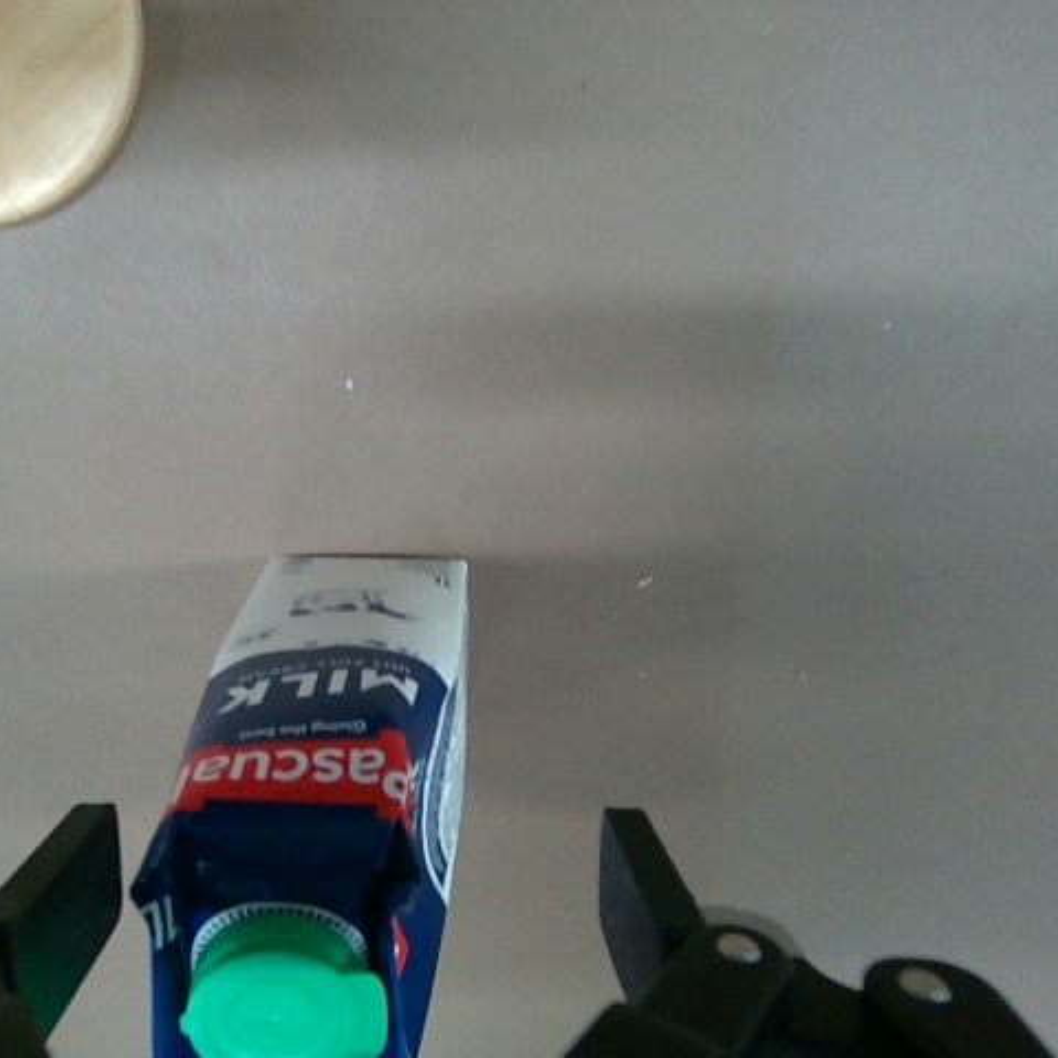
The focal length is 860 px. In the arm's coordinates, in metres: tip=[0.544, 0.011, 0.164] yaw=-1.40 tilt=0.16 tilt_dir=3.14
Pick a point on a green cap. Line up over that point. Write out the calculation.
Green cap: pixel (281, 986)
Spot straight below the gripper: (358, 861)
Offset right in the picture ≈ -0.011 m
Offset up in the picture ≈ -0.007 m
Picture right, in the arm's axes = (cos(yaw), sin(yaw)) = (cos(-1.40), sin(-1.40)) = (0.170, -0.985)
Picture up, in the arm's axes = (-sin(yaw), cos(yaw)) = (0.985, 0.170)
Move = offset right × picture right + offset up × picture up = -0.011 × (0.170, -0.985) + (-0.007) × (0.985, 0.170) = (-0.009, 0.010) m
Target = tip + move = (0.544, 0.011) + (-0.009, 0.010) = (0.535, 0.021) m
Distance to move = √((-0.009)² + 0.010²) = 0.013 m
Lined up before the move (within 0.02 m)? 0.013 < 0.02, so yes
